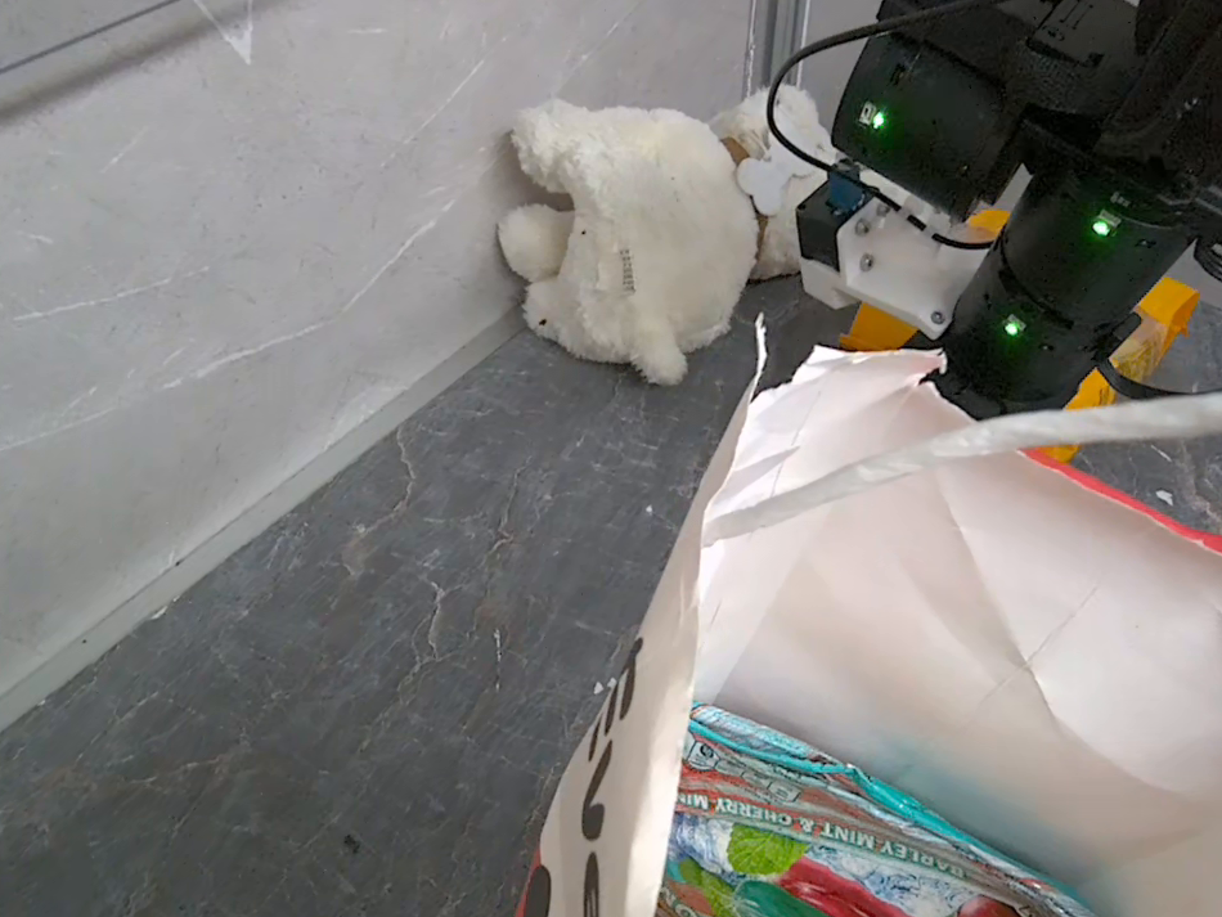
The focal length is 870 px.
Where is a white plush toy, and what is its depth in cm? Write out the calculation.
Pixel: (639, 266)
Edges: (623, 360), (671, 110)
Size in the image = √((671 − 623)² + (360 − 110)²) = 255 px
Real size ≈ 14.5 cm
Depth = focal length × real size / size in the image = 870 × 14.5 / 255 = 49.5 cm
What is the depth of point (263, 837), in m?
0.381
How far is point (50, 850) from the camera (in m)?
0.379
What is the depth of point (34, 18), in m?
0.328
